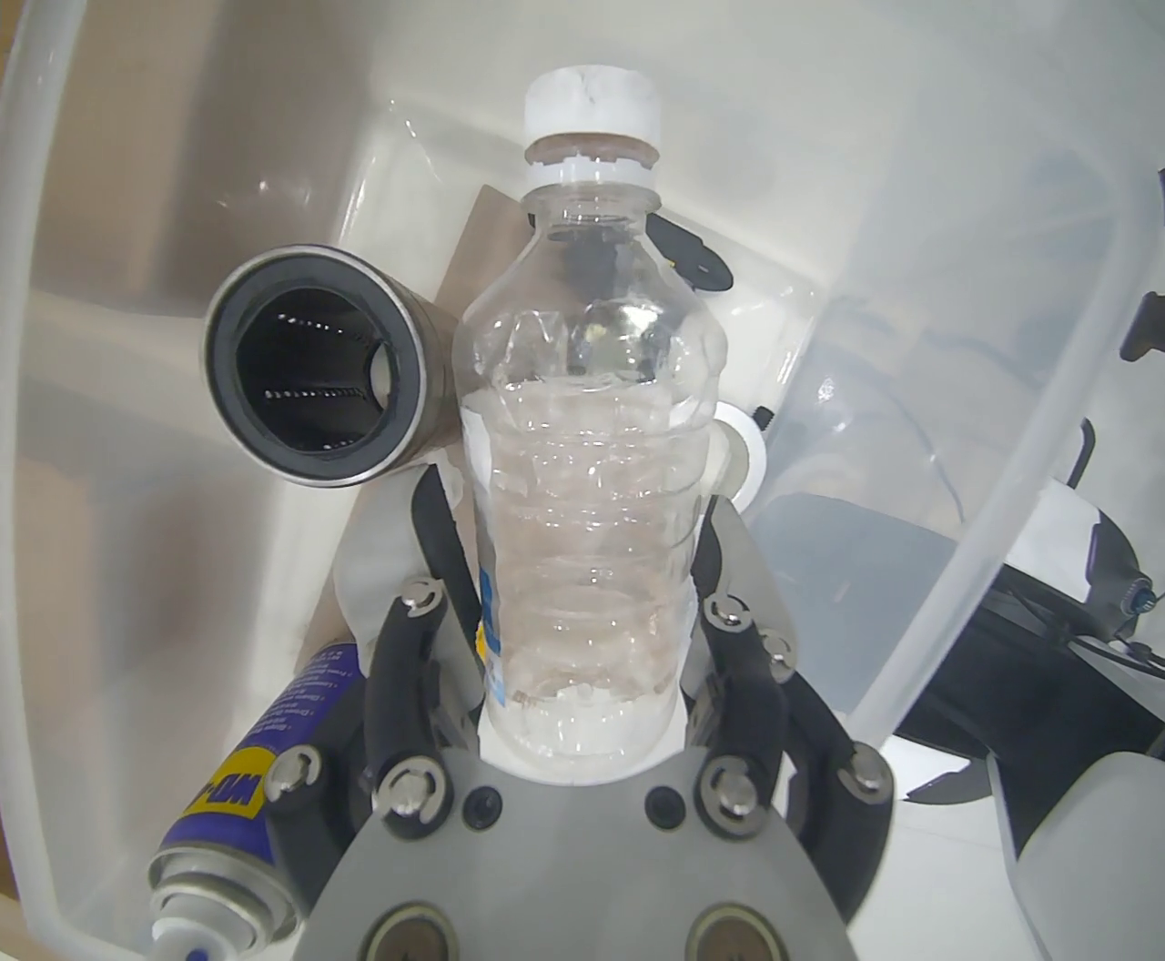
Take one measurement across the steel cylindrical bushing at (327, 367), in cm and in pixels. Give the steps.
Real size ≈ 5.1 cm
Endpoints: (275, 249), (376, 477)
Size in pixels = √((376 - 275)² + (477 - 249)²) = 249 px
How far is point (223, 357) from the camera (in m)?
0.092
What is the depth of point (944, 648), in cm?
8.9
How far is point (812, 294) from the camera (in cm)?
15.8
